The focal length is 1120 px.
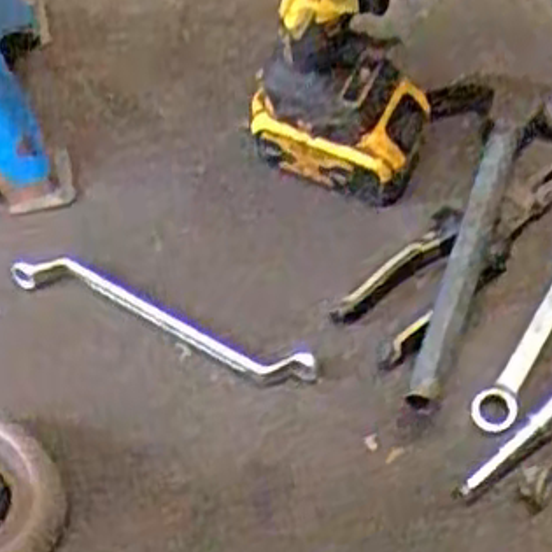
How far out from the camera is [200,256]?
81.7cm

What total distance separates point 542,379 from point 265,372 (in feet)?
0.588

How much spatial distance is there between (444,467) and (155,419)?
0.185 m

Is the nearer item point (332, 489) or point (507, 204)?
point (332, 489)

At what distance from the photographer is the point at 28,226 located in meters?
0.765

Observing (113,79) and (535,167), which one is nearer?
(535,167)

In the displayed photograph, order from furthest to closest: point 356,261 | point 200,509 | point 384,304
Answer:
point 356,261 > point 384,304 > point 200,509

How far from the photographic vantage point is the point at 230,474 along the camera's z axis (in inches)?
26.85

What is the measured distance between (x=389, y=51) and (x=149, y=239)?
0.702 feet

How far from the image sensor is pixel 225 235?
0.818 metres

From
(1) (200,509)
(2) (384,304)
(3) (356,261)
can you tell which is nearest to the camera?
(1) (200,509)

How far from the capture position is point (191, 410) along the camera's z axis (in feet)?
2.316

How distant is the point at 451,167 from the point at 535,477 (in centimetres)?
24.0

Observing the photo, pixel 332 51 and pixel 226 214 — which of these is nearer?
pixel 332 51

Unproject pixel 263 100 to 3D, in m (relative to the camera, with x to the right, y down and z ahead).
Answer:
(-0.008, -0.119, 0.767)

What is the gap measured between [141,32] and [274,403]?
341 millimetres

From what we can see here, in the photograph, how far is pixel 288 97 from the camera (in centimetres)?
75.5

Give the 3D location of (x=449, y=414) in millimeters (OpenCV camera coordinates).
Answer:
(110, 88, 704)

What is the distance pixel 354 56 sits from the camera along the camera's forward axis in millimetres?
724

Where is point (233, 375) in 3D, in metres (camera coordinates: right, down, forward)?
(-0.027, 0.064, 0.719)

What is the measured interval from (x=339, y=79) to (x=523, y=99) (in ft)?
0.517

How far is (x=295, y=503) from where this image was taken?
2.216 feet

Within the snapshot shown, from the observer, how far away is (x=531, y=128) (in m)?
0.808
